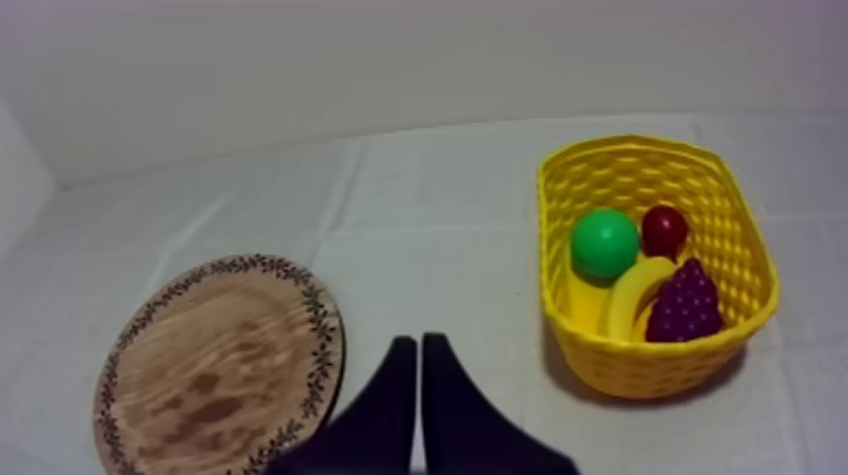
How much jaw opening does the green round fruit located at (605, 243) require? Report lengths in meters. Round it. roughly 0.07 m
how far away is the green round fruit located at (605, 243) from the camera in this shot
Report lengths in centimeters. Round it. Depth: 40 cm.
